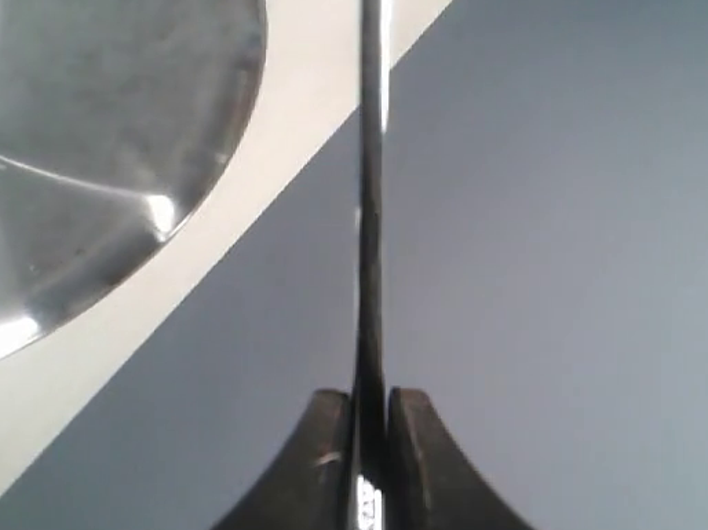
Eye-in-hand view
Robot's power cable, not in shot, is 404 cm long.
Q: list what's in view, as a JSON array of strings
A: ["round shiny metal plate, partly in view", "long thin shiny rod-like object", "two dark gripper fingers", "pale surface with a straight edge", "large plain flat area"]
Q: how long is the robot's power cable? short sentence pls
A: The robot's power cable is 404 cm long.
Q: Which one is less deep in the scene, the spot at (499,181) or the spot at (90,65)?
A: spot at (90,65)
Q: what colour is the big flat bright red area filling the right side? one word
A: Grey
Q: If I drew a straight line from the spot at (225,405) to the flat round steel plate at (72,136), how long would it be (centimeters)?
A: 27.8
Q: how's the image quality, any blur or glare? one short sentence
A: The image is a bit soft, with bright glare spots on the shiny metal.
Q: Camera-to-flat round steel plate at (72,136) range (centimeters)?
A: 28.4
Q: what depth is the spot at (225,405) at
Answer in centimeters.
A: 51.3
